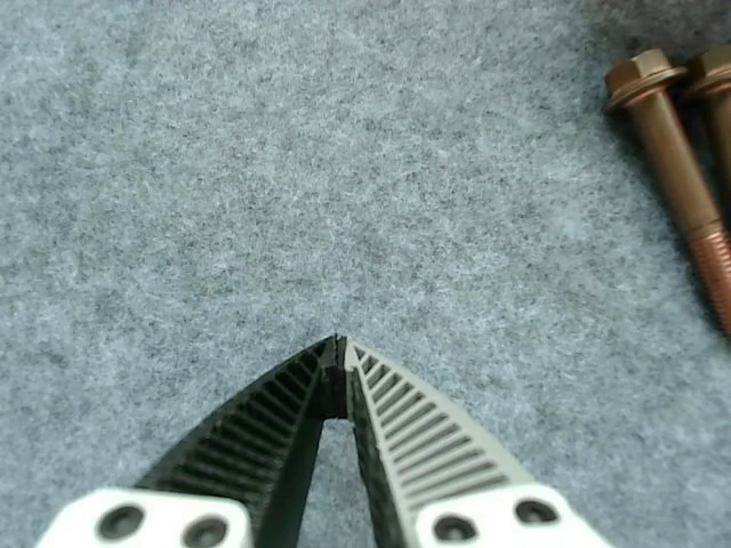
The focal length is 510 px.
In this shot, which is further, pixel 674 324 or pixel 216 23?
pixel 216 23

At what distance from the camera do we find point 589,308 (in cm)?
13.3

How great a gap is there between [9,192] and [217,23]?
0.256 ft

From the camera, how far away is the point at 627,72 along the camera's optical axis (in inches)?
5.05

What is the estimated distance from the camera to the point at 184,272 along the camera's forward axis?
143 mm

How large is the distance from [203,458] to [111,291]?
0.253 feet

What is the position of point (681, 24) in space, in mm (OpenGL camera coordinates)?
(86, 68, -139)

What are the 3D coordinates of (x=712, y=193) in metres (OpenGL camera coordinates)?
(0.090, 0.021, -0.133)

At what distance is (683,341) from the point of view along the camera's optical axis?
130 millimetres

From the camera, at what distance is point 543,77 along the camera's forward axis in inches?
5.55

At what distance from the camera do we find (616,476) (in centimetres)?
12.8

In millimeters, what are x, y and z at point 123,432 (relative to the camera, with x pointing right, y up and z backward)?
(-65, -43, -139)

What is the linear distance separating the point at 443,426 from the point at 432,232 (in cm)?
6.0

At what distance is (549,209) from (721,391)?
0.201ft

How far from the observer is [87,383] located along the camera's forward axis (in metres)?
0.142

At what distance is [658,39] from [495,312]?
0.087 meters

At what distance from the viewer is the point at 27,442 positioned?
5.53 inches

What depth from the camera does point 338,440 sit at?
0.436ft
